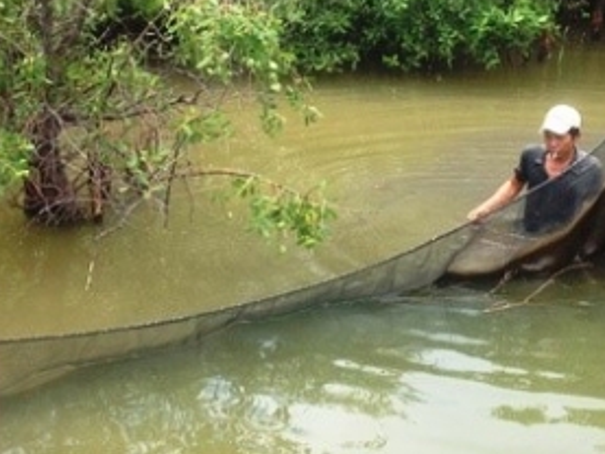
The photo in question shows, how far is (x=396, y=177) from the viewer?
8228 mm

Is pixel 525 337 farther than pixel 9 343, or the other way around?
pixel 525 337

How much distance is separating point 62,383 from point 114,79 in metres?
1.85

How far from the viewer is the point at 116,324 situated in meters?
5.92

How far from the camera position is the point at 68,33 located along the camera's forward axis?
6.15 m

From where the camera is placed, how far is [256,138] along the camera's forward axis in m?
9.07

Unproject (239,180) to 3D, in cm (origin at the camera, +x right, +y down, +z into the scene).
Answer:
(-32, -24, 596)

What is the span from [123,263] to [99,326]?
0.76m

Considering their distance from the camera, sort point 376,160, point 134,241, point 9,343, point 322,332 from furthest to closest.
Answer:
point 376,160 > point 134,241 > point 322,332 > point 9,343

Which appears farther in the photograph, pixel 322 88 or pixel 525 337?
pixel 322 88

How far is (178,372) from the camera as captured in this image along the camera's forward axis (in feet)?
16.8

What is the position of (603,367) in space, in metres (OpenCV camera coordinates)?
(1.39, 0.65, 5.40)

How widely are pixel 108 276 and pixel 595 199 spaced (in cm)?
265

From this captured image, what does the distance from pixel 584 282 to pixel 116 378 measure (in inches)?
101

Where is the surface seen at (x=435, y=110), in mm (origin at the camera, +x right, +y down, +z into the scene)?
(1147, -1007, 10042)

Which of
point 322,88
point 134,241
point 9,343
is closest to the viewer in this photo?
point 9,343

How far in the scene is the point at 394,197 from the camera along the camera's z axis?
7817 millimetres

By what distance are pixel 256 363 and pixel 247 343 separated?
0.34ft

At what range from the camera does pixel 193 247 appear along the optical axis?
270 inches

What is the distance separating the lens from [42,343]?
15.3ft

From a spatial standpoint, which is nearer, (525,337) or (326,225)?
(525,337)

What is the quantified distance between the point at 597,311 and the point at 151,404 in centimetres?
234

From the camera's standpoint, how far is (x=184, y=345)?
5.14 metres
